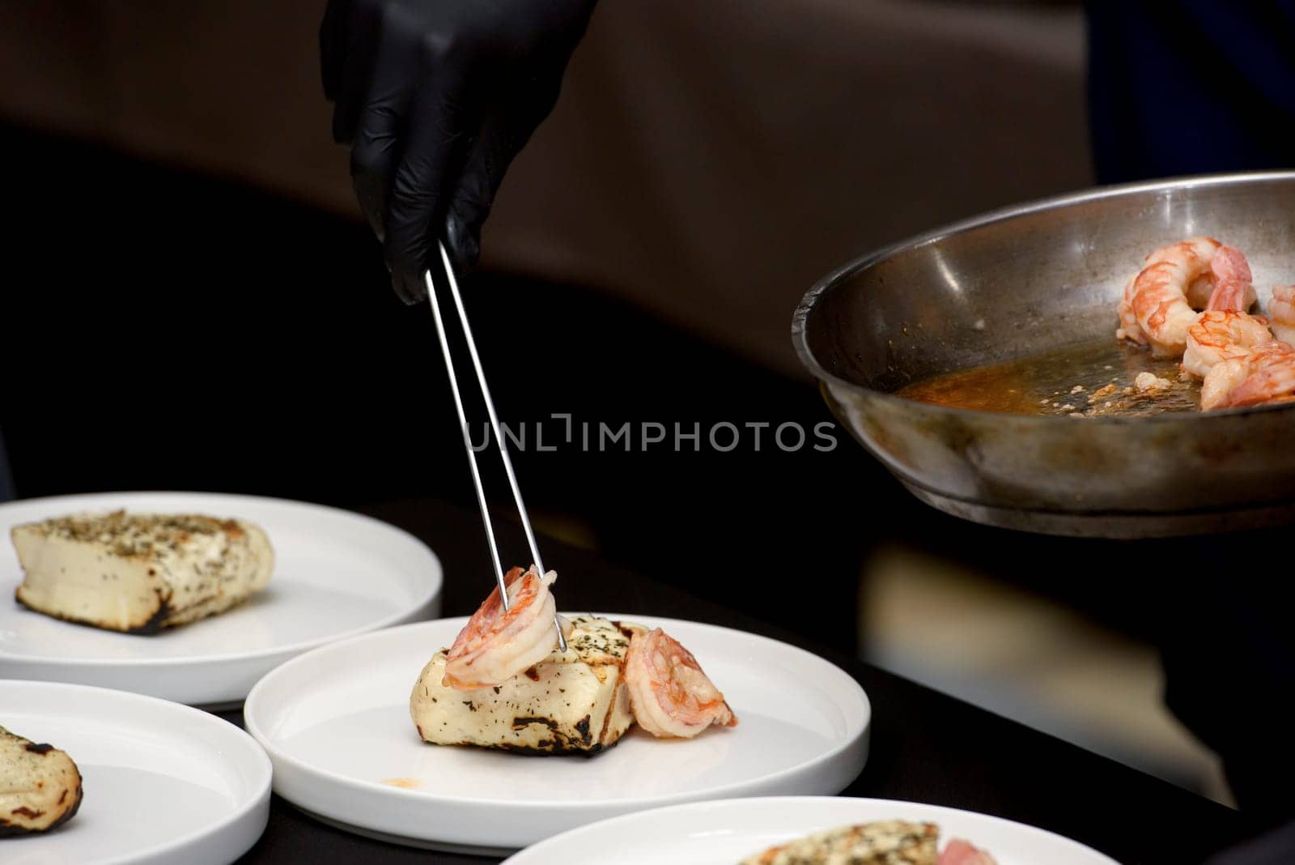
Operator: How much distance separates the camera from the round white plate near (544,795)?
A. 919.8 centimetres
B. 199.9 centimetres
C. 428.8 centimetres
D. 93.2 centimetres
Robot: D
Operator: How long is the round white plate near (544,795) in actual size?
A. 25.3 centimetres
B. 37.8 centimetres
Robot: A
